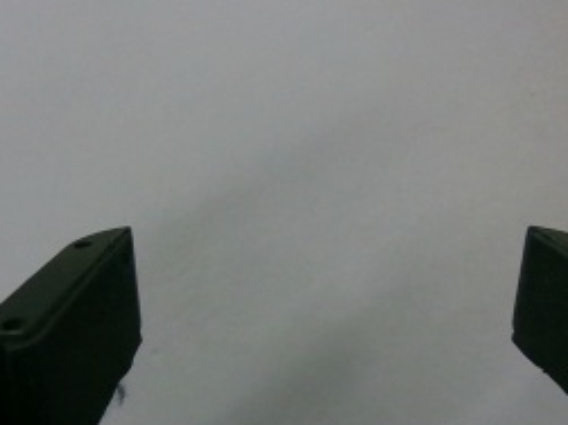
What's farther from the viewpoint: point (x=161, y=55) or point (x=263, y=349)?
point (x=161, y=55)
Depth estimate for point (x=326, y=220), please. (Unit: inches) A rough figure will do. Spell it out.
seven inches
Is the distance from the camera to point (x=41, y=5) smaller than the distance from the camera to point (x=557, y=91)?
nope
